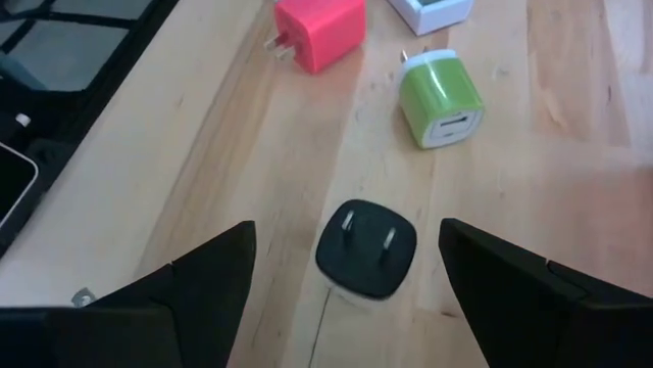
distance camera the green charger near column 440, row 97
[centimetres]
14.3 centimetres

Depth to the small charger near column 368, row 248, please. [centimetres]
10.5 centimetres

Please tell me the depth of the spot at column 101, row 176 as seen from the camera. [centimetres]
17.1 centimetres

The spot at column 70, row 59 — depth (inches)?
8.4 inches

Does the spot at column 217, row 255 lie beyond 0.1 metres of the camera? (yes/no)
No

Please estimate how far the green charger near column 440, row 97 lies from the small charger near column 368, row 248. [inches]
3.0 inches

